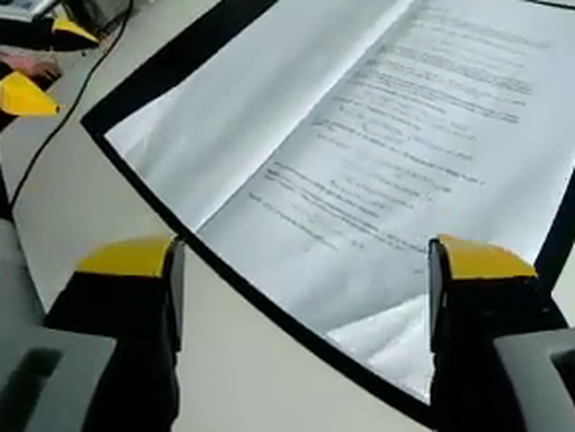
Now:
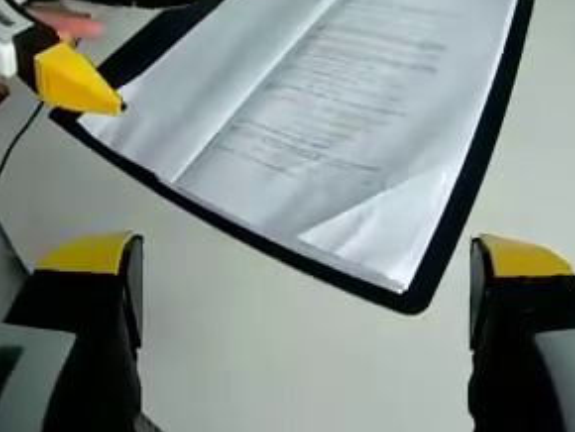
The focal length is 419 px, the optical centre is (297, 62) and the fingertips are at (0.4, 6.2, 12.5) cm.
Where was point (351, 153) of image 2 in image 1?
[406, 227]
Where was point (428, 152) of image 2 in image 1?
[501, 231]
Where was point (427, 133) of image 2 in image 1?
[502, 205]
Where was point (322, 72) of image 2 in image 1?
[380, 110]
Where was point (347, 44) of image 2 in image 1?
[413, 75]
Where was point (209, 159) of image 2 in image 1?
[237, 210]
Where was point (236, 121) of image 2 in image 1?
[274, 165]
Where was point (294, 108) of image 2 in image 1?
[343, 155]
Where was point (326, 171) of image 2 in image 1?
[373, 248]
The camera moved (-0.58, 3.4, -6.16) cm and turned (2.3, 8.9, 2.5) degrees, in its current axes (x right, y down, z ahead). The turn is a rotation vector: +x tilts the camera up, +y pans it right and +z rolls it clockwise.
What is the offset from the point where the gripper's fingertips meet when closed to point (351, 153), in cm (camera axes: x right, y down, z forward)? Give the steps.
Match in image 1: (406, 227)
Lens distortion: too large to triangulate
Depth by eye ≈ 27.1 cm
Right of the camera ≈ 3.6 cm
Down from the camera ≈ 6.1 cm
Offset = (right, down, depth) − fingertips = (3.6, 6.1, 27.1) − (0.4, 6.2, 12.5) = (3.2, -0.1, 14.6) cm
If I closed now, would that point be between the fingertips? no
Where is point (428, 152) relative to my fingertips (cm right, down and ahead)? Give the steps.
Match in image 1: (501, 231)
Lens distortion: too large to triangulate
Depth by eye ≈ 25.0 cm
Right of the camera ≈ 8.2 cm
Down from the camera ≈ 5.7 cm
Offset = (right, down, depth) − fingertips = (8.2, 5.7, 25.0) − (0.4, 6.2, 12.5) = (7.8, -0.5, 12.5) cm
If I closed now, would that point be between the fingertips? no
